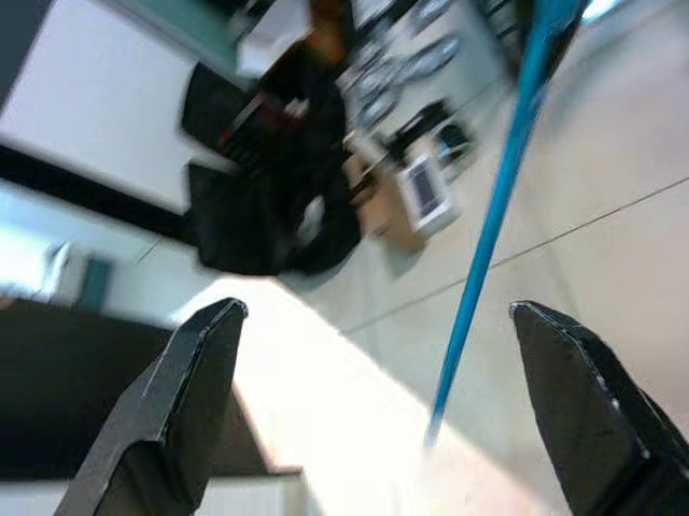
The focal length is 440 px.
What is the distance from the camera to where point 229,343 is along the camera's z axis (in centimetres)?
9.8

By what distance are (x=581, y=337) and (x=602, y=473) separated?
0.079 ft

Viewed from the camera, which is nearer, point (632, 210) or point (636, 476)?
point (636, 476)

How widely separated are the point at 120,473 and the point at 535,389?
0.282 feet

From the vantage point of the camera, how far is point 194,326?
8.9 centimetres

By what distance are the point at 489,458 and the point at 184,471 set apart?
3.529ft

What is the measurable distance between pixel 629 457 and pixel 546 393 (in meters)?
0.03

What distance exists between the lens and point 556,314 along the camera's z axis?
9.7cm

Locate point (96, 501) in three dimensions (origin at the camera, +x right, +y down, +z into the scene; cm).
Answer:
(-3.5, 3.4, 6.2)

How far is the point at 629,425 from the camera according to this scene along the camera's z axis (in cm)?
6.9

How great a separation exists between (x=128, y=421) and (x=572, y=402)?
0.08m

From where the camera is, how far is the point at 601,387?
75 millimetres

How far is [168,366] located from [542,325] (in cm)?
7.8

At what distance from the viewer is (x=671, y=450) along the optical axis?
2.54 inches

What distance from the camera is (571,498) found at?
8.4cm

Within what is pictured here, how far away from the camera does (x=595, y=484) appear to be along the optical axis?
7.6 centimetres

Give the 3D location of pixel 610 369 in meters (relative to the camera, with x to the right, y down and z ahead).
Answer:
(0.047, 0.020, 0.077)

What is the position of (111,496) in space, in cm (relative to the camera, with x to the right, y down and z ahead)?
(-3.4, 3.4, 6.3)

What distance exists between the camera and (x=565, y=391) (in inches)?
3.42
